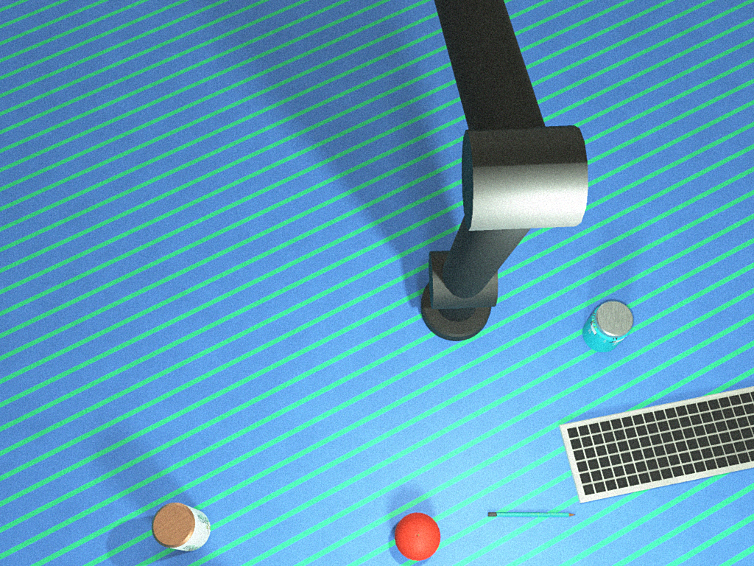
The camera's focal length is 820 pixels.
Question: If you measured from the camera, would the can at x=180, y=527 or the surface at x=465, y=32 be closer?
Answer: the surface at x=465, y=32

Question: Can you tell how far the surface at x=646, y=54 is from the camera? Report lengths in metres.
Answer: 1.66 m

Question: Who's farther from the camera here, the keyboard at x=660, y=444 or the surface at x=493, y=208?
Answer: the keyboard at x=660, y=444

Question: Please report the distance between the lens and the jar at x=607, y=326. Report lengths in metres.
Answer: 1.36 m

